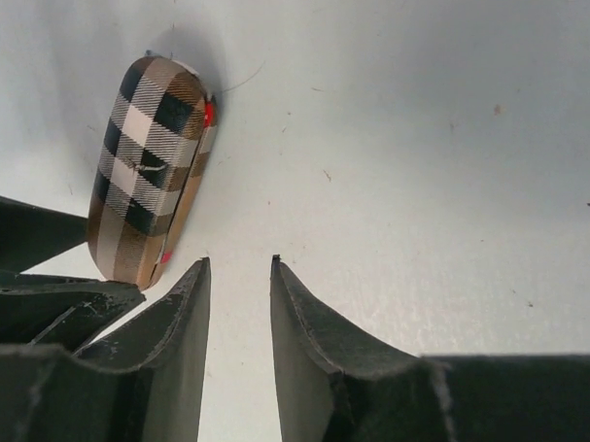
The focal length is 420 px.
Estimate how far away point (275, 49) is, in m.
0.21
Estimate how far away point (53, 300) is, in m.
0.20
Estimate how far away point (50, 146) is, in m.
0.37
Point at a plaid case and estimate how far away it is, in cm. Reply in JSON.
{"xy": [158, 139], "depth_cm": 22.1}
